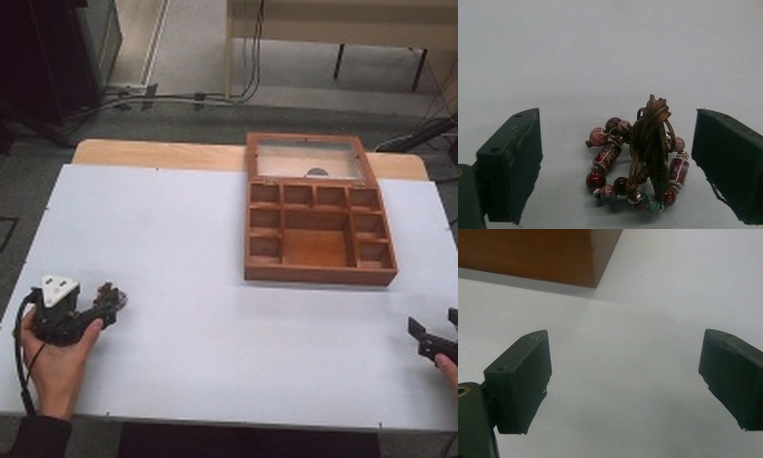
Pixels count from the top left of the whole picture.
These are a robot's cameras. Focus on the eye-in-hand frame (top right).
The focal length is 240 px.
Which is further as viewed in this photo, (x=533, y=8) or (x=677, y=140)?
(x=533, y=8)

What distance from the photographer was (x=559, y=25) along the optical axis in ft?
0.679

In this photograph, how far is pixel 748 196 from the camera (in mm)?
73

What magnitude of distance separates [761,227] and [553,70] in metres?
0.154

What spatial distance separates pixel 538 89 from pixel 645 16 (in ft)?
0.448

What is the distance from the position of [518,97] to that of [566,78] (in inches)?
1.42

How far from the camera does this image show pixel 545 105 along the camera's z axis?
5.83 inches

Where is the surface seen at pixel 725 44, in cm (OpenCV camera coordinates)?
(10.3, -6.3, 22.0)

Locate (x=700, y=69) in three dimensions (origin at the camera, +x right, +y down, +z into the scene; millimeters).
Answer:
(71, -36, 192)

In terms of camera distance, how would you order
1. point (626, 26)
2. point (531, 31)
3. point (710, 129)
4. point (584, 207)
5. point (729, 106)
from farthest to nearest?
point (626, 26) > point (531, 31) > point (729, 106) > point (584, 207) > point (710, 129)

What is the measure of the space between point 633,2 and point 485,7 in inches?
5.69

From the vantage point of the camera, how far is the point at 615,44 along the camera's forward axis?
19.9 centimetres

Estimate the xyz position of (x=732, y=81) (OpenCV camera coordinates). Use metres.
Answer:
(0.094, -0.026, 0.188)

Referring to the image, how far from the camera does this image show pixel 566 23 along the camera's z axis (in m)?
0.211

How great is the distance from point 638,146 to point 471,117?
0.101 meters

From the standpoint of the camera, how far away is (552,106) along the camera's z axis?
14.9cm

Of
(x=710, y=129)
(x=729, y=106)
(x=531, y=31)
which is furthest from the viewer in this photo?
(x=531, y=31)

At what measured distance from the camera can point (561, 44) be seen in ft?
0.626

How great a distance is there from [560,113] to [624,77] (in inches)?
2.24

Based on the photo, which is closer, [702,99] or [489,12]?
[702,99]

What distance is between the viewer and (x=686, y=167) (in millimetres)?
128

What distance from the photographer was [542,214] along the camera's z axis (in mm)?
108

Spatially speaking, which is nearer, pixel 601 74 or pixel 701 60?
pixel 601 74
